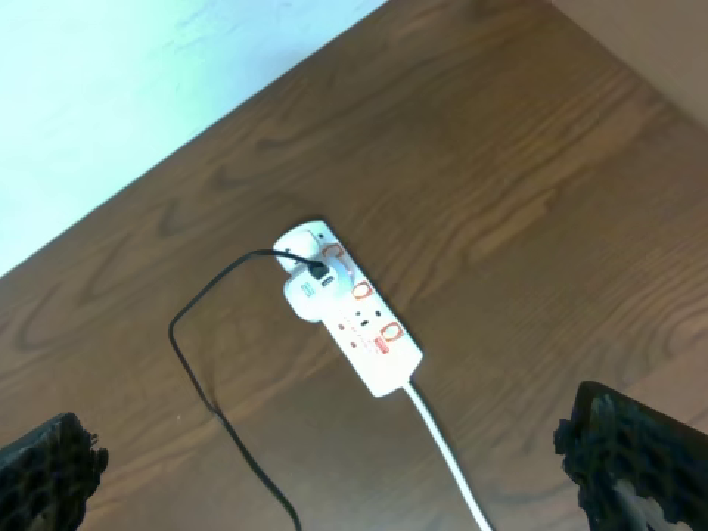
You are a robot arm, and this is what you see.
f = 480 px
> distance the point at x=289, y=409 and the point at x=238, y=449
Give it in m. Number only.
0.071
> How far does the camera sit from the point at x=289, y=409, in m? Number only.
0.515
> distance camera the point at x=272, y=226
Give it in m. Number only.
0.579
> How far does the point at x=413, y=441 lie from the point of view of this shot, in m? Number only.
0.489
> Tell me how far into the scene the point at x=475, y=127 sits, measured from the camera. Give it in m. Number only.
0.577
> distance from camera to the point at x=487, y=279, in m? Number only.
0.526
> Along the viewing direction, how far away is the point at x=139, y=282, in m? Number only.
0.585
